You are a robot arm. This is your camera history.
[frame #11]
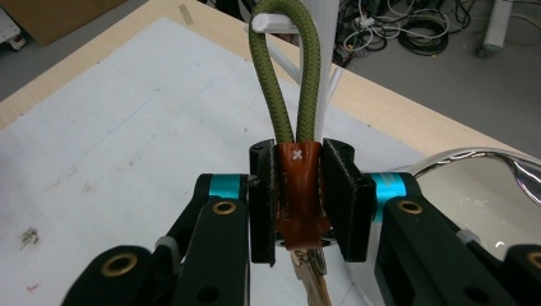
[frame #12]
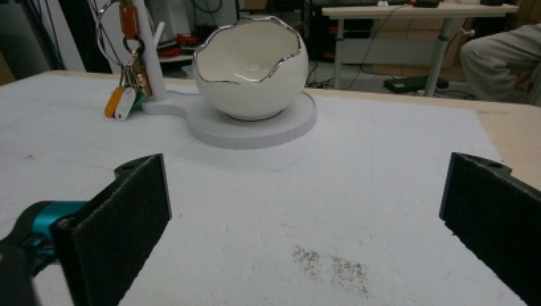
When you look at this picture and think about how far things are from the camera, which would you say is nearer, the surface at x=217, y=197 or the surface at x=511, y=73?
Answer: The surface at x=217, y=197
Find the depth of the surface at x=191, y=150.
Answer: 32.3 cm
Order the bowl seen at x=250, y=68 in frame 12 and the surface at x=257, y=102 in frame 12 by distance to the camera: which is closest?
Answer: The surface at x=257, y=102 in frame 12
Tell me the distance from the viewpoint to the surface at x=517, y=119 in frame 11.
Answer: 105.5 cm
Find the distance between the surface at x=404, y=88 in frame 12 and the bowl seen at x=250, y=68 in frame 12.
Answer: 199.1 cm
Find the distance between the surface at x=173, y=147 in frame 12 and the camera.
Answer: 33.0 cm
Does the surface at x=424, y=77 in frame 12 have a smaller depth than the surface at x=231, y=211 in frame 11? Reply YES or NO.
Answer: NO
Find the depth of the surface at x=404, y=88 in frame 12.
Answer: 207.3 cm
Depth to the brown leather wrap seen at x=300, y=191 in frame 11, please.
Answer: 9.6 cm
